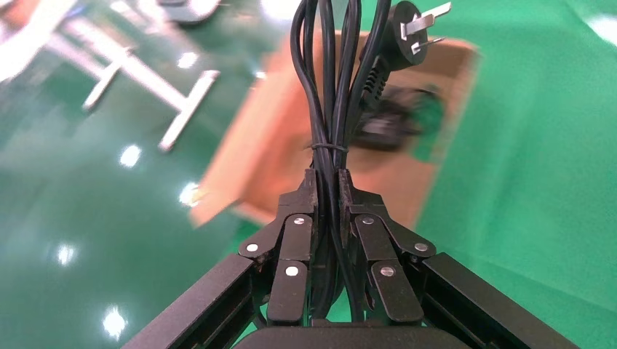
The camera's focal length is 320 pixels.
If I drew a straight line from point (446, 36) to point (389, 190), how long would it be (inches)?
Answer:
My estimate is 8.1 inches.
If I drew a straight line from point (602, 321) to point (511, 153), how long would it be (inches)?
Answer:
My estimate is 6.1 inches.
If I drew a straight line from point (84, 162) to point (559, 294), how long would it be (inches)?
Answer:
My estimate is 27.9 inches.
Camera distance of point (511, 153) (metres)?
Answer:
0.309 metres, roughly.
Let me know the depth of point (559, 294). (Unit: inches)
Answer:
About 10.2 inches from the camera.
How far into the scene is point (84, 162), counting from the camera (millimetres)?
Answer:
Roughly 577 millimetres.
